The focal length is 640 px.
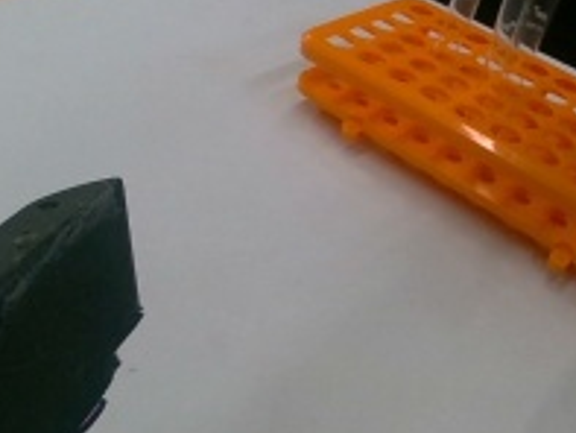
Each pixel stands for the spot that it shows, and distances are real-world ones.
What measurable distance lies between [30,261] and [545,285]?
285 mm

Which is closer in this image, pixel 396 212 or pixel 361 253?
pixel 361 253

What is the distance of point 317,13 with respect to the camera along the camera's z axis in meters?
0.50

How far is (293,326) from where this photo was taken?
0.894 ft

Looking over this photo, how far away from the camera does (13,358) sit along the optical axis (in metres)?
0.07

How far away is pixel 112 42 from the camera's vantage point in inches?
16.63

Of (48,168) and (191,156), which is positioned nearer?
(48,168)

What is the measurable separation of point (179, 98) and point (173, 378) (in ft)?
0.63

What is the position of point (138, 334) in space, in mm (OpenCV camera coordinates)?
(-57, 46, 260)

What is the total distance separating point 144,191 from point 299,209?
76mm

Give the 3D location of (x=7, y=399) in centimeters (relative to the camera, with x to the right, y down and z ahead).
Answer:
(-2.9, 1.9, 7.0)

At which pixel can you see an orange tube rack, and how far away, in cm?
(486, 115), 32.8 cm

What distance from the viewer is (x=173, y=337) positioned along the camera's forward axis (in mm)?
262

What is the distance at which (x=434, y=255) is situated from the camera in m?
0.32

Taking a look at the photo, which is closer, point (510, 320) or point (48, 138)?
point (510, 320)

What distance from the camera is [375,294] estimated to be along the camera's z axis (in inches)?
11.49

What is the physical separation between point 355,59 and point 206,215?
0.12 meters

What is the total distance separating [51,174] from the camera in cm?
32.3
